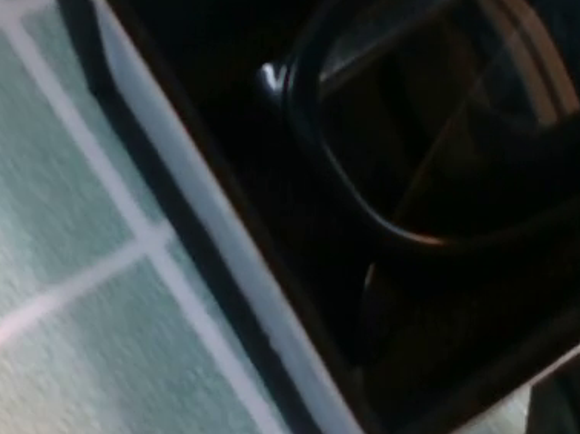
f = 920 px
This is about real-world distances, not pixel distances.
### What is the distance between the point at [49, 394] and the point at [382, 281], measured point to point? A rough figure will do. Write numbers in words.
Fifty millimetres.

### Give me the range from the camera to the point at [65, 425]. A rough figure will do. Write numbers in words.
One hundred thirty-one millimetres.

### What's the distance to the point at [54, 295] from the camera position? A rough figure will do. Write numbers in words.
One hundred thirty-five millimetres.

